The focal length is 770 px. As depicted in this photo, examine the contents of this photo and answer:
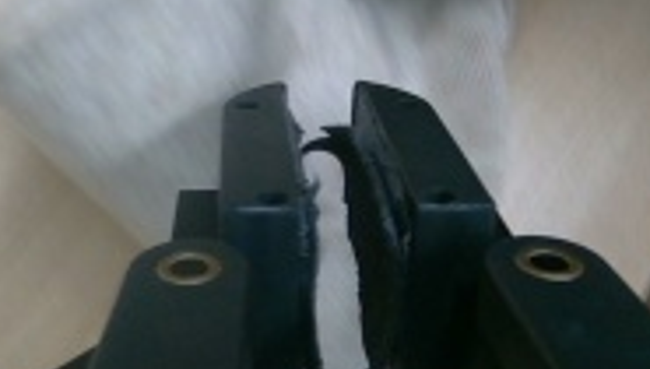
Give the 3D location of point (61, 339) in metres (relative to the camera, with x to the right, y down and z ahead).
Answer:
(-0.045, 0.027, 0.129)

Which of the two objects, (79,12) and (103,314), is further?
(103,314)

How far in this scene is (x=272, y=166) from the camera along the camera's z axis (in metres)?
0.076

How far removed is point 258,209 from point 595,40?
0.130 metres

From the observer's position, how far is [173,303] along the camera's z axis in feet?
0.210

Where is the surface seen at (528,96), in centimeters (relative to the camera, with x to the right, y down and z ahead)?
(4.4, -1.9, 16.8)

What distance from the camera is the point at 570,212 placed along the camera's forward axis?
169 mm

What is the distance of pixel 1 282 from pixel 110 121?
0.044 m

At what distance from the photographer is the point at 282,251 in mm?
72

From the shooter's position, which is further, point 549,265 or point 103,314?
point 103,314

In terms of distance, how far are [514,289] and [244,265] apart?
0.077ft

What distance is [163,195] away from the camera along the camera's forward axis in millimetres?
107

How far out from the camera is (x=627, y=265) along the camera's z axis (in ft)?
0.565

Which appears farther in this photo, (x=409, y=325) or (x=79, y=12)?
(x=79, y=12)

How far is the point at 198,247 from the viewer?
0.072m

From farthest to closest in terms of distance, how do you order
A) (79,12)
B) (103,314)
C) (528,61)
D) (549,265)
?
(528,61) → (103,314) → (79,12) → (549,265)

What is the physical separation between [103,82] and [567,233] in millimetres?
108

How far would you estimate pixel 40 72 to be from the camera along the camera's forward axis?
0.098 metres

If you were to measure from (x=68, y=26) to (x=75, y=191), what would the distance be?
4.2 cm

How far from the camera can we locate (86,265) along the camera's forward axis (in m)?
0.132

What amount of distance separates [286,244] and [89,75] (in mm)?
45

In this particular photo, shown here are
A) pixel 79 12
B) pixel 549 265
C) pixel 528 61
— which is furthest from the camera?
pixel 528 61

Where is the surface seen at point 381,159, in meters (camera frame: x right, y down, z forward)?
(0.006, -0.003, 0.082)
